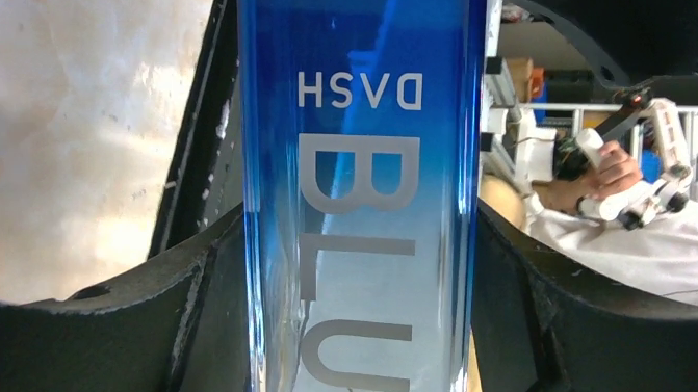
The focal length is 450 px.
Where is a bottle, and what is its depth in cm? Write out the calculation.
Pixel: (361, 159)
Opposite edges: (243, 148), (476, 148)
Size in the image = 476 - 243 = 233 px
Physical size ~ 5.5 cm
Distance = focal length * physical size / size in the image = 450 * 5.5 / 233 = 10.6 cm
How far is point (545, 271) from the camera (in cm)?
8.4
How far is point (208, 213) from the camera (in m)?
0.208
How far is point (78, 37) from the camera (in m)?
0.151
